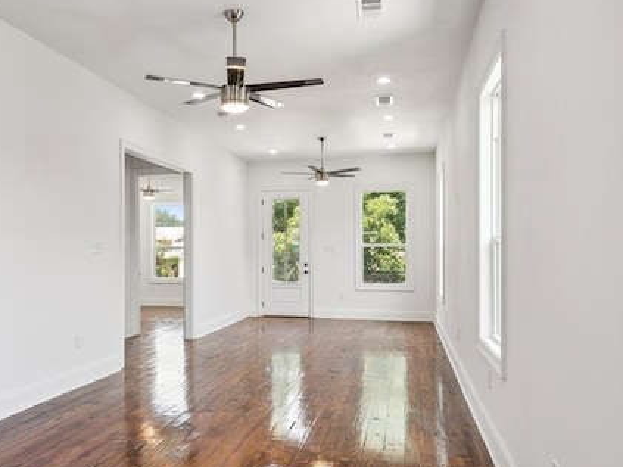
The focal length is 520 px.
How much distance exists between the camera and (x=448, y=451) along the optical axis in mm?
3086

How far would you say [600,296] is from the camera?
59.1 inches

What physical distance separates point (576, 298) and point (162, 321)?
794 centimetres

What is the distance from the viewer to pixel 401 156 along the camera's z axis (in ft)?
30.2

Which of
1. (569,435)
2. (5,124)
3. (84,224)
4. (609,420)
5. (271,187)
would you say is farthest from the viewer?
(271,187)

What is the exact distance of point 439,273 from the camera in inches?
323

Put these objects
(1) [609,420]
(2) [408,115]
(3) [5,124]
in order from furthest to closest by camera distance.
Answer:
(2) [408,115] > (3) [5,124] > (1) [609,420]

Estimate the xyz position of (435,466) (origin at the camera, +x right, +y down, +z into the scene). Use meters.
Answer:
(0.67, 1.28, 2.86)

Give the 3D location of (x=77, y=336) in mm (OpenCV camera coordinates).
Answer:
(-2093, 920, 4465)

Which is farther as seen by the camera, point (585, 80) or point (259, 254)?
point (259, 254)

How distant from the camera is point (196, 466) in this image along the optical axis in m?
2.78

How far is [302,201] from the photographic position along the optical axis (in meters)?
9.45

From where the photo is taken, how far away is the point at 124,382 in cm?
461

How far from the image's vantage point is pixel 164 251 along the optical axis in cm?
1126

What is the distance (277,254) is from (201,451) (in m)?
6.57

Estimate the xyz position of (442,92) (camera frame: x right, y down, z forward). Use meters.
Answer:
(1.34, -1.45, 5.58)

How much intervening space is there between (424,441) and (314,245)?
628 cm

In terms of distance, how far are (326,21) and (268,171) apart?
5724mm

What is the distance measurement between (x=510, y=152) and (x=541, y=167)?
57 cm

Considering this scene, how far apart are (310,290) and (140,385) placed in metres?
5.11

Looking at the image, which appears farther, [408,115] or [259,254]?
[259,254]

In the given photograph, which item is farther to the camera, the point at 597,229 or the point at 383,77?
the point at 383,77

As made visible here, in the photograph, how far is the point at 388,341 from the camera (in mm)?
6948
